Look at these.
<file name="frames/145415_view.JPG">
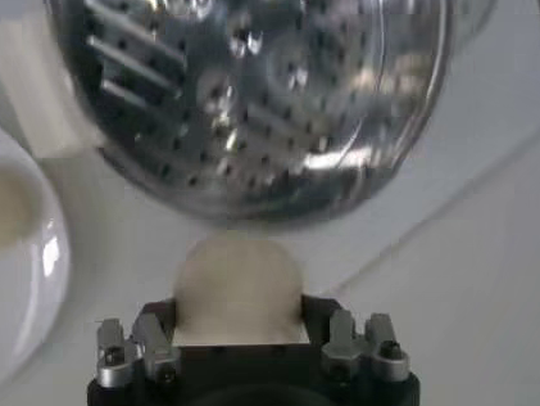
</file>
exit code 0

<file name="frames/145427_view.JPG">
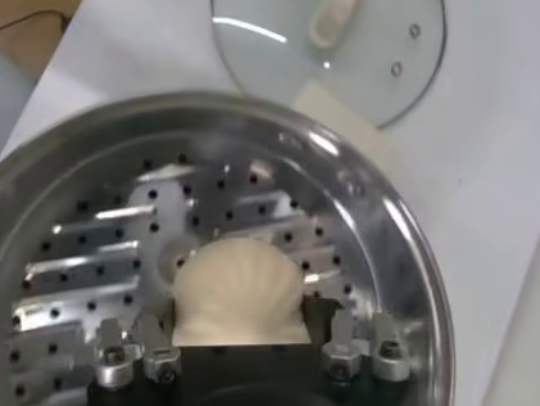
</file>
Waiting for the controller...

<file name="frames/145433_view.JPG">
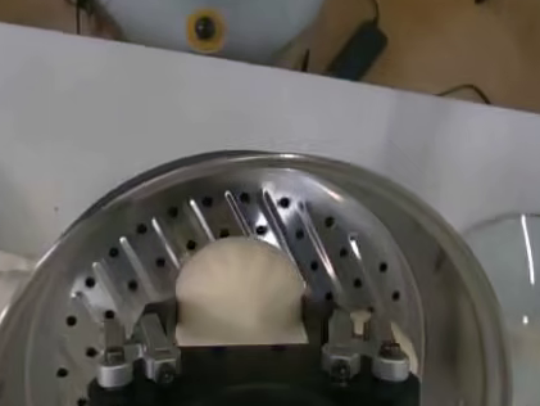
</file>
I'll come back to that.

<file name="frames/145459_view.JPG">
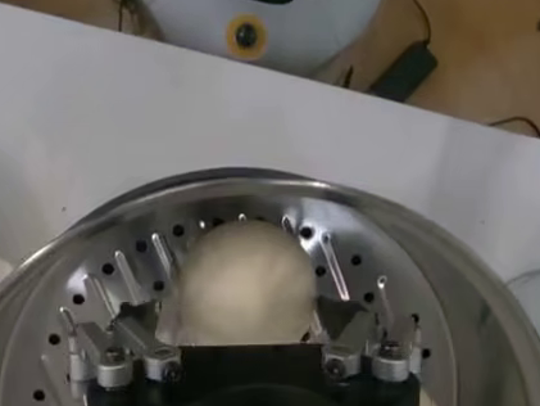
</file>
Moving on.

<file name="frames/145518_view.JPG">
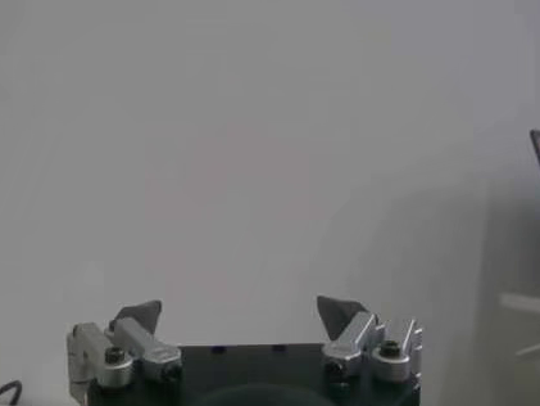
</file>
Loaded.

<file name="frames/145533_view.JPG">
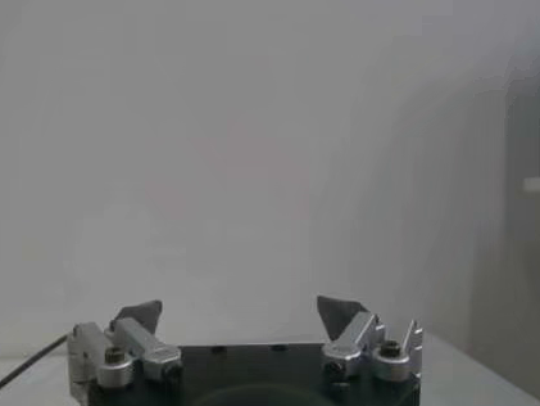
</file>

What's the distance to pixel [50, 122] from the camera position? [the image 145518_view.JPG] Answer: Approx. 0.525 metres.
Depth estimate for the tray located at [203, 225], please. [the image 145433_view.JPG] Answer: Approx. 0.271 metres.
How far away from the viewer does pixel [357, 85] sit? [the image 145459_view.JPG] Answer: Approx. 1.184 metres.
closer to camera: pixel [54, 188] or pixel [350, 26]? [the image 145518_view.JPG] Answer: Pixel [54, 188].
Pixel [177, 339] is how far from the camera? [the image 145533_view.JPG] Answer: Approx. 0.604 metres.
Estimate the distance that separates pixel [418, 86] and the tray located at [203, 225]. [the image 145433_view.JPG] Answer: Approx. 1.197 metres.
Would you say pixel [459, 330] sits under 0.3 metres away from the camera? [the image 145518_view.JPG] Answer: No.
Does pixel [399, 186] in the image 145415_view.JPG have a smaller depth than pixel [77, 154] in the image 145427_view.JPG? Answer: No.
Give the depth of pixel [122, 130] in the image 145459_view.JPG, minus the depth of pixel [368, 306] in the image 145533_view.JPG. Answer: -0.306 metres.
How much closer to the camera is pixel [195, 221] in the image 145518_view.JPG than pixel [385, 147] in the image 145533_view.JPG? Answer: 0.090 metres.
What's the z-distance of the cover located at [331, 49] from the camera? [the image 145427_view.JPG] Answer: Approx. 0.483 metres.
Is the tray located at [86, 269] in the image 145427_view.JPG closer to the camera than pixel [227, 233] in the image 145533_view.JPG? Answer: Yes.
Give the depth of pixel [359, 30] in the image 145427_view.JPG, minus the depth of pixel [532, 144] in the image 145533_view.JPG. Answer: -0.252 metres.
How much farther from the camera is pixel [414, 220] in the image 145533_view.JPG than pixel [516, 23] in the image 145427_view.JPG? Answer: 0.155 metres.
